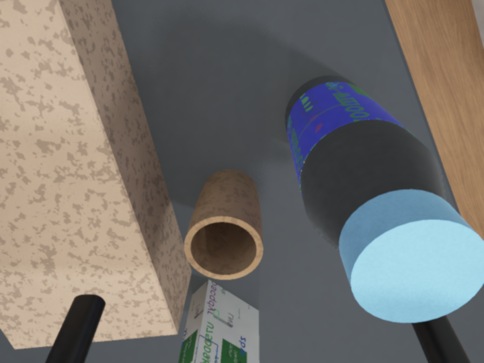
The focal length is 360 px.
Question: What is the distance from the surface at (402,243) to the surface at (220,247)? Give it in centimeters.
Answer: approximately 12 cm

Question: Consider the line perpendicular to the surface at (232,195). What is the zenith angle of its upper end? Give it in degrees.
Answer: approximately 89 deg

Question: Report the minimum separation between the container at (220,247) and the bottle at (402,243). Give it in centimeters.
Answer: approximately 3 cm

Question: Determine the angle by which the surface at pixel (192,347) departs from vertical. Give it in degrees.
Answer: approximately 0 deg

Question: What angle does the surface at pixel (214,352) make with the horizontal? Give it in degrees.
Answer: approximately 90 deg

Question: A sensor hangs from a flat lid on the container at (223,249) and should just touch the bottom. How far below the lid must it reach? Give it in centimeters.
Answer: approximately 5 cm

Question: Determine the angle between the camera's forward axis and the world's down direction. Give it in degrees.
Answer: approximately 27 deg

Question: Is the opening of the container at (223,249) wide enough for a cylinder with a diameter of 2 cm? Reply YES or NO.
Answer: YES

